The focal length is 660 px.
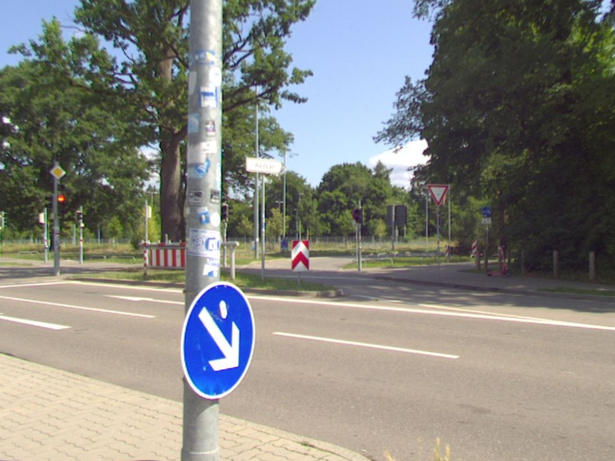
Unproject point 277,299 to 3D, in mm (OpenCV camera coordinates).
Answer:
(-699, 1596, 15688)

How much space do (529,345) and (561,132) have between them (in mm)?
16793

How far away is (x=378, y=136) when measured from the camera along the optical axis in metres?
25.9

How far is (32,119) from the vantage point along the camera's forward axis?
6525 centimetres

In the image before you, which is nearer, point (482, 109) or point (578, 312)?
point (578, 312)

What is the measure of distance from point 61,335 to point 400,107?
691 inches

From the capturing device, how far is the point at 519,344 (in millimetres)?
8528

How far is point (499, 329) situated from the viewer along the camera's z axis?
9.89m

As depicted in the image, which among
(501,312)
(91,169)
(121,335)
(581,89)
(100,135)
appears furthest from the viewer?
(100,135)

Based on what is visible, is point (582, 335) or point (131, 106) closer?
point (582, 335)

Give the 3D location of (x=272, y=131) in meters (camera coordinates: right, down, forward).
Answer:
(-2.62, -7.29, 49.67)

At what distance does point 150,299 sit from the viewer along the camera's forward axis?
1634 cm

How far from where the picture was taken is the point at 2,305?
50.2 ft

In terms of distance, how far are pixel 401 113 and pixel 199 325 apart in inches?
632

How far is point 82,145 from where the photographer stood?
215 ft

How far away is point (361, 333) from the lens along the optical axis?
9536 mm

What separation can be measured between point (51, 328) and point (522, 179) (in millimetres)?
52779

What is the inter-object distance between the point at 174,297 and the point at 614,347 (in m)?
11.1

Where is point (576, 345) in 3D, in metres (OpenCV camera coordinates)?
(3.46, 1.44, 8.41)

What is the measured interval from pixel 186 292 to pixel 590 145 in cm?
1503

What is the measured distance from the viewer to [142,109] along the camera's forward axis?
96.6ft

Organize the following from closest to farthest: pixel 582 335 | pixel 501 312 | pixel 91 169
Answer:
pixel 582 335, pixel 501 312, pixel 91 169

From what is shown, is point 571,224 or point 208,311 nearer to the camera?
point 208,311
